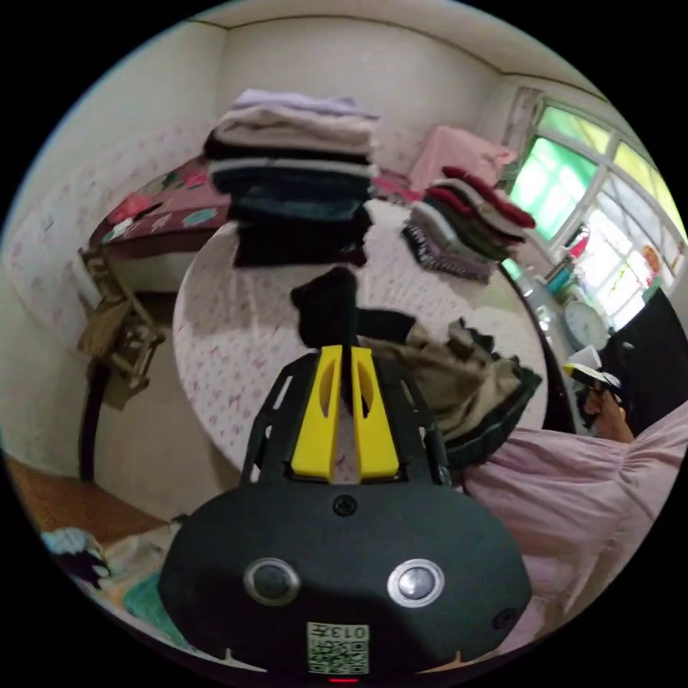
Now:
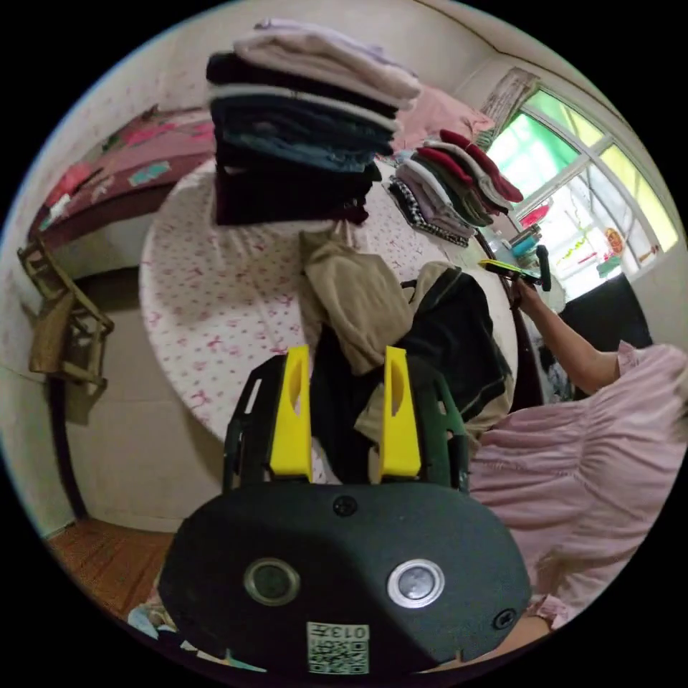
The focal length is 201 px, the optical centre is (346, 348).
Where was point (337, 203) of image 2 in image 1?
[336, 248]
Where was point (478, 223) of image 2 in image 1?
[495, 258]
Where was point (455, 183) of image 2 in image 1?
[457, 217]
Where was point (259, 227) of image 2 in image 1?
[270, 270]
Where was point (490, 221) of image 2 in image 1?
[508, 254]
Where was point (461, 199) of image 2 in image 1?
[468, 233]
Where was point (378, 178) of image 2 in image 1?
[370, 223]
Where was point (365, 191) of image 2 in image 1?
[362, 236]
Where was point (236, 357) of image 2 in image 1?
[225, 363]
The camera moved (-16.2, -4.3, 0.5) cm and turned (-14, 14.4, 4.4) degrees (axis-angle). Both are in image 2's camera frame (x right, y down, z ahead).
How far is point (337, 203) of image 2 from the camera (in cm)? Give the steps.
Match in image 1: (336, 248)
Lens distortion: too large to triangulate
Depth ≈ 43.9 cm
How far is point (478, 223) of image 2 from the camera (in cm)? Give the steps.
Match in image 1: (495, 258)
Lens distortion: too large to triangulate
Depth ≈ 67.6 cm
